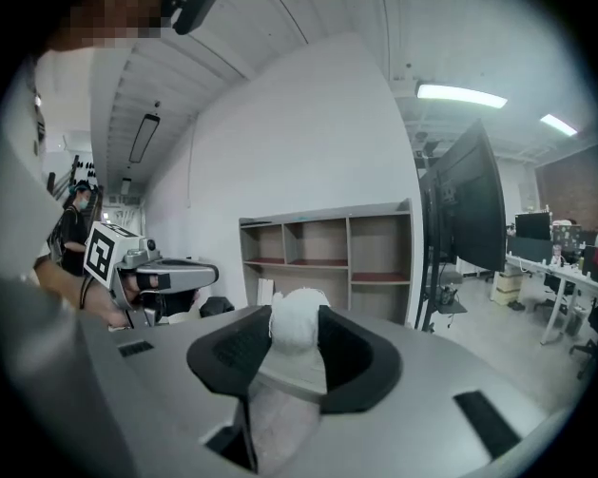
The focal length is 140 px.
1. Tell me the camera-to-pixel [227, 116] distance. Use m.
The depth is 1.012 m.
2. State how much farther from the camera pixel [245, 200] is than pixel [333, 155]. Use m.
I'd say 0.273 m.
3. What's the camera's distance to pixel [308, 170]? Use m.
Somewhere near 0.748 m.
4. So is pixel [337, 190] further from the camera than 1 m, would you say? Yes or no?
no
